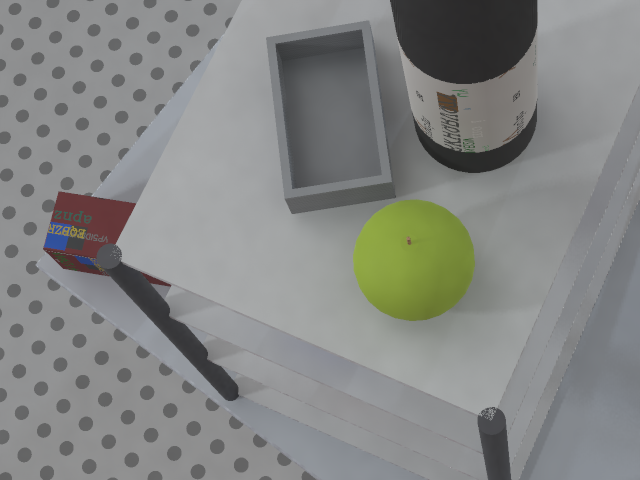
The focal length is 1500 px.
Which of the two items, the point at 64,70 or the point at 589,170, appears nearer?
the point at 589,170

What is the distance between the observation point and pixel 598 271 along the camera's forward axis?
1.49m

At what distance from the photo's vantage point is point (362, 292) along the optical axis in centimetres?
104.6

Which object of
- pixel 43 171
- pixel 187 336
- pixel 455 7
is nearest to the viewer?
pixel 455 7

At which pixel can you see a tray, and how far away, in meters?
(330, 118), 1.087 meters

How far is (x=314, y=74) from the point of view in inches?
43.29

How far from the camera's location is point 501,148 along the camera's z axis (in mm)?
1028

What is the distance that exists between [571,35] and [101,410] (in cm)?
146.4

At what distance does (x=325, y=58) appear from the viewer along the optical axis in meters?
1.10

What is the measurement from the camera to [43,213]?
2.50 metres

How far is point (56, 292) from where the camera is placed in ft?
8.06

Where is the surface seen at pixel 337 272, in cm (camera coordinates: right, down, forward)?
(1.2, 2.3, 105.3)

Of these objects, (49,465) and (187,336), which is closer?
(187,336)

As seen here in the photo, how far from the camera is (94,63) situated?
8.455 ft

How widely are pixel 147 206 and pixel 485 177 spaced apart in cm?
24.4

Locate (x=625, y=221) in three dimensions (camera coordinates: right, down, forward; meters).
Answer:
(0.306, -0.019, 1.504)

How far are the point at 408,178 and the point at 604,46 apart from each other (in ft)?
0.56

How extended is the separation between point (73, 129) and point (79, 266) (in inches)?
40.49
